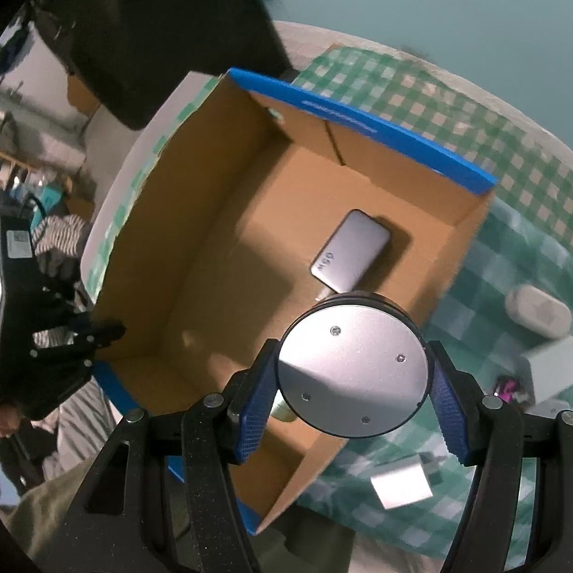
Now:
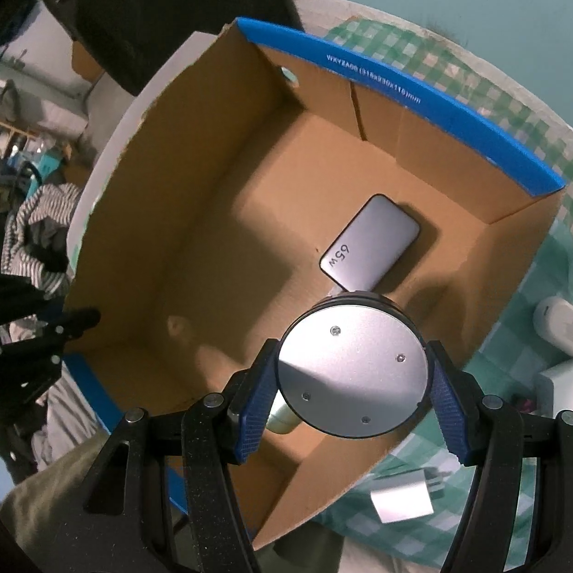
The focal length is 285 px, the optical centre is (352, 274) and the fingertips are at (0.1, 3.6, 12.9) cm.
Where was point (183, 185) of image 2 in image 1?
[192, 212]
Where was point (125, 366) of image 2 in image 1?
[145, 375]
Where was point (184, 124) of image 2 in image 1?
[192, 160]
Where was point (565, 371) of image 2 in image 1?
[542, 351]
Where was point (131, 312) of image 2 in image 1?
[149, 326]
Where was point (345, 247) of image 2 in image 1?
[330, 254]
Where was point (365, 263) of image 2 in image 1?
[348, 267]
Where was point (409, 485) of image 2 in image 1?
[406, 470]
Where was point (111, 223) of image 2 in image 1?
[130, 249]
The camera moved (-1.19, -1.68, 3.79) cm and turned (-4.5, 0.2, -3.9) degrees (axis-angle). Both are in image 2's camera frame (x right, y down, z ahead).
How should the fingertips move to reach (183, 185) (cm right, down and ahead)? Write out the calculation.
Match in image 1: (192, 212)
Lens distortion: too large to triangulate
Estimated depth ≈ 19.7 cm
Right of the camera ≈ -14.1 cm
Down from the camera ≈ -7.4 cm
Offset = (right, down, depth) - fingertips = (-14.1, -7.4, 19.7) - (0.1, 3.6, 12.9) = (-14.2, -11.0, 6.8) cm
Between the fingers? no
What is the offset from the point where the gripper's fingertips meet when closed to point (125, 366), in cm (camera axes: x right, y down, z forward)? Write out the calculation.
Match in image 1: (145, 375)
Lens distortion: too large to triangulate
Estimated depth ≈ 19.8 cm
Right of the camera ≈ -22.0 cm
Down from the camera ≈ 8.9 cm
Offset = (right, down, depth) - fingertips = (-22.0, 8.9, 19.8) - (0.1, 3.6, 12.9) = (-22.1, 5.3, 6.9) cm
Between the fingers? no
